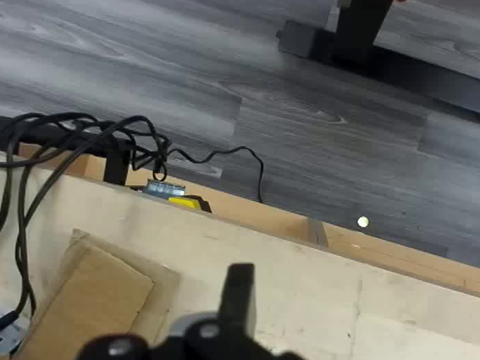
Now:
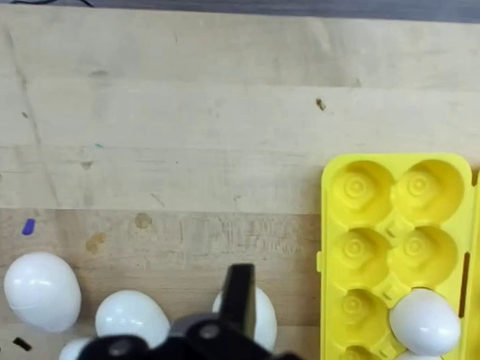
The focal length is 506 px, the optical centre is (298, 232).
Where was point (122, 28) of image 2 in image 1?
[436, 298]
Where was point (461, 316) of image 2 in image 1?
out of view
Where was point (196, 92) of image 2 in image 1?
[471, 351]
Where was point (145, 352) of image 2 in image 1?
on the gripper
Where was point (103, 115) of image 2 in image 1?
[402, 349]
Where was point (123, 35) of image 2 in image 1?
[436, 302]
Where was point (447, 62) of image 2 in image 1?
out of view
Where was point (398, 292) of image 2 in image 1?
out of view
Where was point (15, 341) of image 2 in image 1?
out of view
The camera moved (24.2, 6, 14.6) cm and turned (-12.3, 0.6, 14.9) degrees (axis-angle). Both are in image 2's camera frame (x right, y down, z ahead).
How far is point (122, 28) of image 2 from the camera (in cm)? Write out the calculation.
Match in image 1: (436, 298)
Lens distortion: small
Without the rotation = (436, 298) rotated by (12.3, -0.6, -14.9) degrees = (429, 153)
Disparity in x = 429 − 122 = 307 px
Pixels from centre = 429 − 298 = 131 px
Depth = (focal length × move right − pixels from centre × move ahead) / disparity = (506 × 24.2 − 131 × 14.6) / 307 = (12245.2 − 1912.6) / 307 = 10332.6 / 307 = 33.7 cm
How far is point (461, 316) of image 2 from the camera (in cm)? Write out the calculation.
Match in image 1: out of view, so can't triangulate
Estimated depth ≈ 38.1 cm
